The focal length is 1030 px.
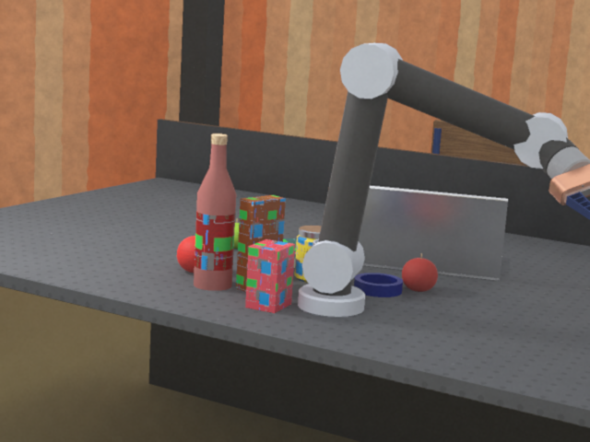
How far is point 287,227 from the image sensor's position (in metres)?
2.617

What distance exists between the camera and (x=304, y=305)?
1.900 metres

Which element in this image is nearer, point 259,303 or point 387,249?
point 259,303

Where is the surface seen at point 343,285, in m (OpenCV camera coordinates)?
(0.088, 0.118, 1.870)

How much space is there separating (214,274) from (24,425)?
50.20 inches

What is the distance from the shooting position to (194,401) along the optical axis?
10.697 feet

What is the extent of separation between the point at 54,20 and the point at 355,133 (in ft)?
11.267

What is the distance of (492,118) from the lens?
1.864 metres

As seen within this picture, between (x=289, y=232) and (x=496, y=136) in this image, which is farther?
(x=289, y=232)

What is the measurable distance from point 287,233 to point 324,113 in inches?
122.97

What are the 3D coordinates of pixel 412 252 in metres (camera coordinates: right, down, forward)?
(0.254, 0.069, 2.223)

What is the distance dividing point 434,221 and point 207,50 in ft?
9.260

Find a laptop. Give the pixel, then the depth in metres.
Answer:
(434,231), 2.178 metres

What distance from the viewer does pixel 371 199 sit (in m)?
2.167

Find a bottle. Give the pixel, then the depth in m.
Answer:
(215, 223), 1.984 m

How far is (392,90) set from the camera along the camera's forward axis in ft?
5.974

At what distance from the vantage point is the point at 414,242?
2.207m

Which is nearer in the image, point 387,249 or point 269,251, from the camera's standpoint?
point 269,251

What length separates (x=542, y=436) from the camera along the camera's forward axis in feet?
9.042
